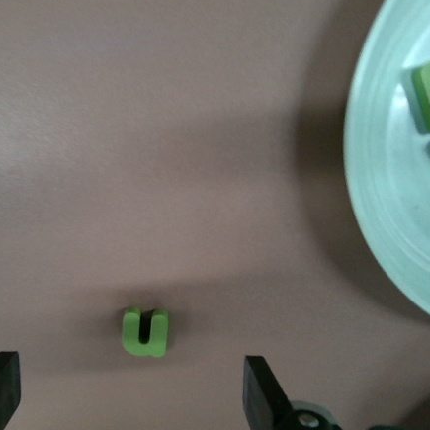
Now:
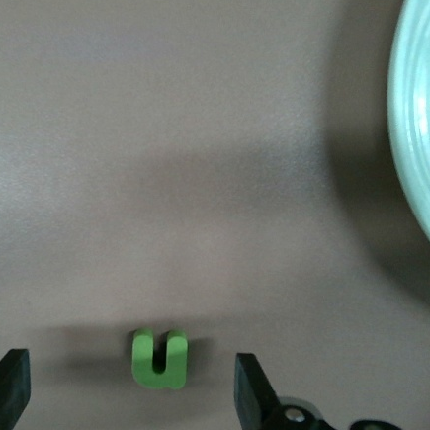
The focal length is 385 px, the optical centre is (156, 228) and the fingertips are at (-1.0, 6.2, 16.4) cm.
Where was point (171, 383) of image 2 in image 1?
[153, 351]
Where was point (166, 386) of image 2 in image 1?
[149, 353]
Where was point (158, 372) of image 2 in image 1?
[143, 342]
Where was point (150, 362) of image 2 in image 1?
[137, 334]
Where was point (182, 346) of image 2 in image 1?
[164, 322]
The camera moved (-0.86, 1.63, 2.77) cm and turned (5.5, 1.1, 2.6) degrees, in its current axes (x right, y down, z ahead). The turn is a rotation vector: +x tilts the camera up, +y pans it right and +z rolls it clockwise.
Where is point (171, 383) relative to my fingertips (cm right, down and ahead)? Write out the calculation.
Same point in image 1: (153, 351)
Lens distortion: small
Without the rotation = (153, 351) rotated by (-5.5, -1.1, -2.6) degrees = (152, 393)
Disparity in x = 152 - 171 = -19 px
Pixels from centre = 152 - 156 = -4 px
Depth = (focal length * move right - pixels from centre * move ahead) / disparity = (385 * (-0.86) - (-4) * 2.77) / (-19) = (-331.1 - (-11.08)) / (-19) = -320.02 / (-19) = 16.8 cm
Right of the camera = (x - centre x) * depth / focal length = (171 - 156) * 16.8 / 385 = 0.7 cm
Down from the camera = (y - centre y) * depth / focal length = (383 - 228) * 16.8 / 385 = 6.8 cm
Offset = (right, down, depth) - fingertips = (0.7, 6.8, 16.8) - (-1.0, 6.2, 16.4) = (1.7, 0.6, 0.4) cm
Between the fingers? yes
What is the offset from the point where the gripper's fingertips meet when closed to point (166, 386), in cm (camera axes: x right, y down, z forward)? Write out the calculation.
Same point in image 1: (149, 353)
Lens distortion: small
Without the rotation = (149, 353) rotated by (-5.5, -1.1, -2.6) degrees = (148, 396)
Disparity in x = 148 - 166 = -18 px
Pixels from centre = 148 - 156 = -8 px
Depth = (focal length * move right - pixels from centre * move ahead) / disparity = (385 * (-0.86) - (-8) * 2.77) / (-18) = (-331.1 - (-22.16)) / (-18) = -308.94 / (-18) = 17.2 cm
Right of the camera = (x - centre x) * depth / focal length = (166 - 156) * 17.2 / 385 = 0.4 cm
Down from the camera = (y - centre y) * depth / focal length = (386 - 228) * 17.2 / 385 = 7.1 cm
Offset = (right, down, depth) - fingertips = (0.4, 7.1, 17.2) - (-1.0, 6.2, 16.4) = (1.4, 0.9, 0.8) cm
Between the fingers? maybe
